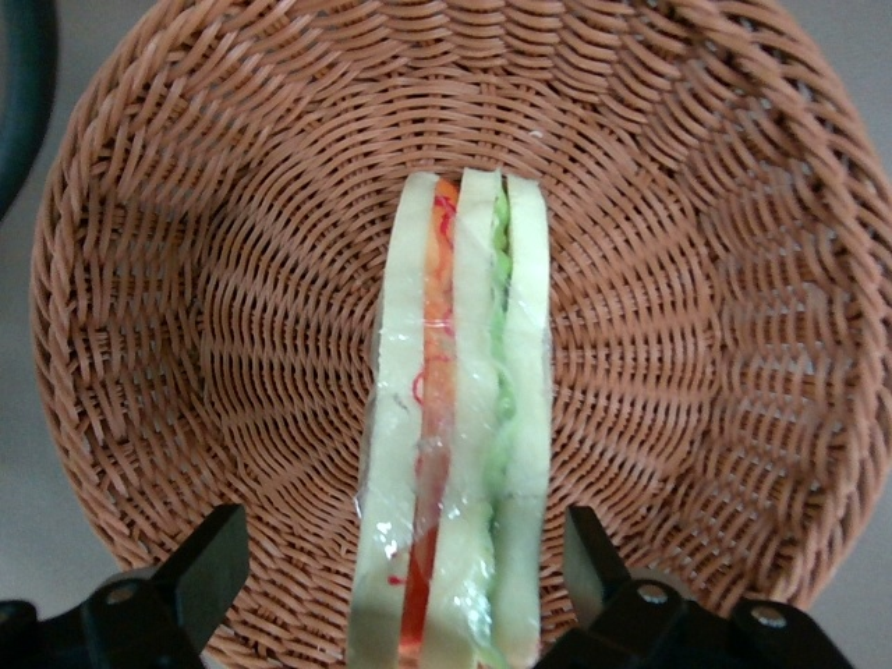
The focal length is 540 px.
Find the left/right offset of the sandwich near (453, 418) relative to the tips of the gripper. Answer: Just about 0.013 metres to the right.
